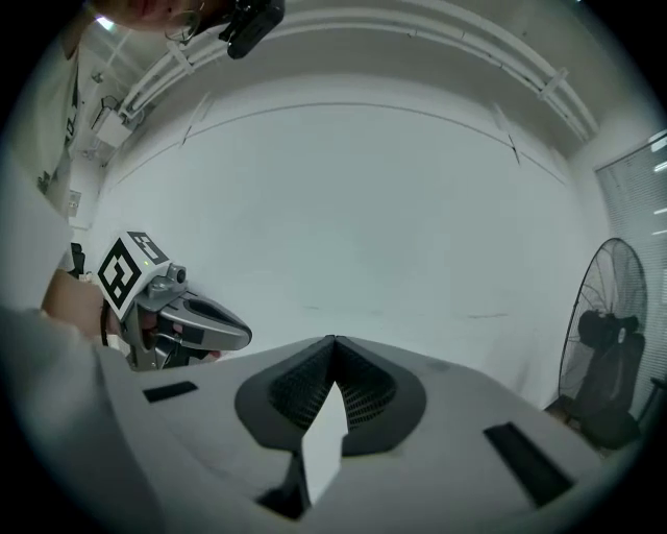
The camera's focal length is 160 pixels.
Q1. Roughly how far is the point at (x=275, y=329) from the point at (x=226, y=275) in the actual scene?
A1. 14.6in.

Q2. Along the optical axis, what's the offset from the point at (x=235, y=343) to the point at (x=471, y=291)?
A2. 17.4in.

Q3. I want to know how far the point at (x=350, y=310) is from the camera.
A3. 25.2in.

Q4. Please report the distance between the lens and the point at (x=226, y=275).
A4. 27.9in.

Q5. Depth to the point at (x=220, y=311), please.
A5. 7.4in.

